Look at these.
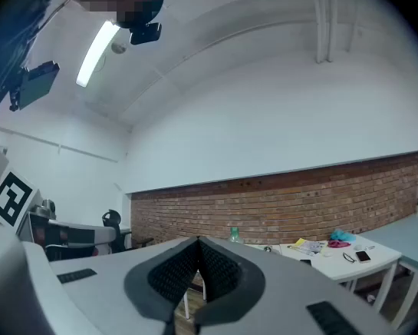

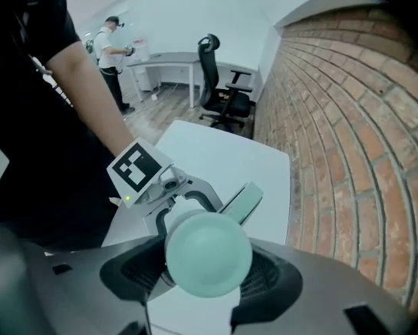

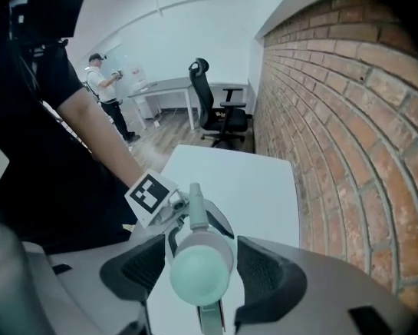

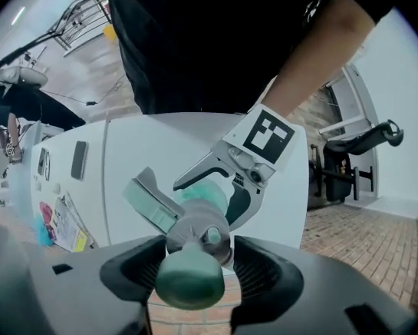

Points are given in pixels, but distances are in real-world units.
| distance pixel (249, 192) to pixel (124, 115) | 153.0 cm |
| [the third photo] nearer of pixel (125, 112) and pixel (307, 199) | pixel (307, 199) |
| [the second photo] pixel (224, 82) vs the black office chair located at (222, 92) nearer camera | the black office chair located at (222, 92) |
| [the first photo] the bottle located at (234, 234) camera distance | 79.2 cm |
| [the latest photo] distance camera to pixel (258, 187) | 17.9 cm |
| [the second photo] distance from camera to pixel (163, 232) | 16.9 cm |
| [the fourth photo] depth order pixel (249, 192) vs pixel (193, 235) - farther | pixel (249, 192) |
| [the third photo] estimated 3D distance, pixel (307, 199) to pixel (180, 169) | 52.6 cm |
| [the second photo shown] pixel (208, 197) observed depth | 19.1 cm |
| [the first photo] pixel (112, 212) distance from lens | 107.2 cm |
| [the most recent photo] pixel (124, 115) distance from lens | 110.5 cm |
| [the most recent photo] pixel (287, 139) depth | 13.5 cm |
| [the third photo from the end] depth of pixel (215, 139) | 51.9 cm |
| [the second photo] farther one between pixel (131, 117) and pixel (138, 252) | pixel (131, 117) |
